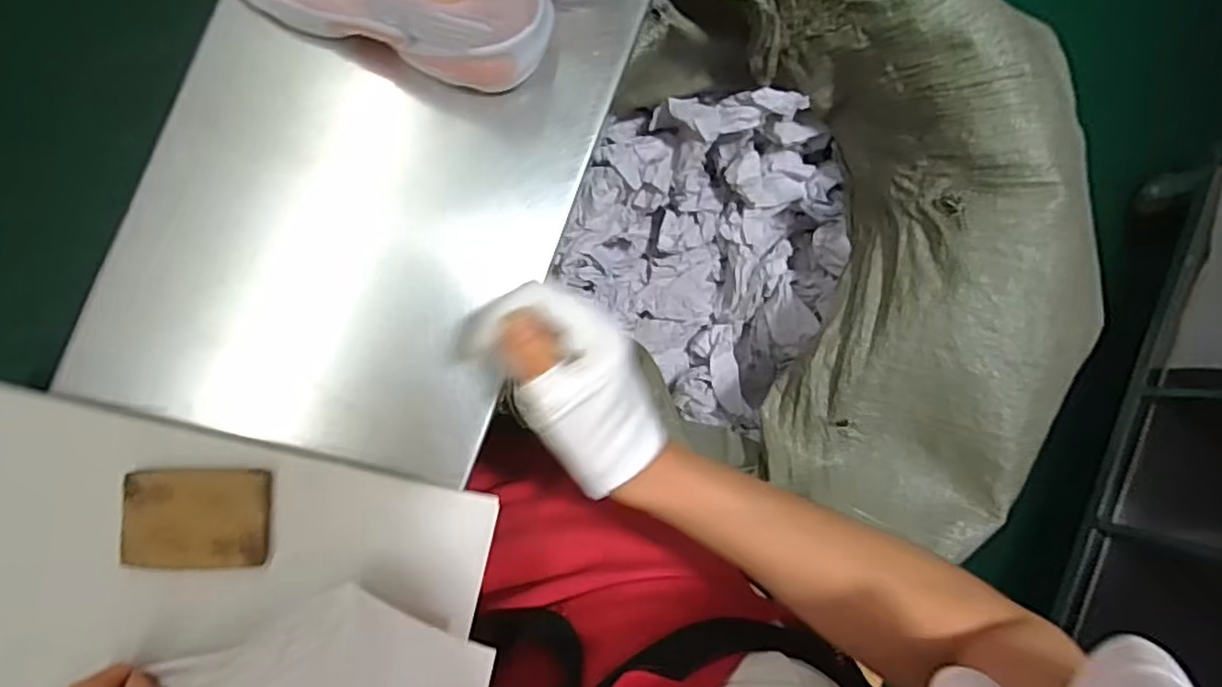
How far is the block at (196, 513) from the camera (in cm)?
35.0
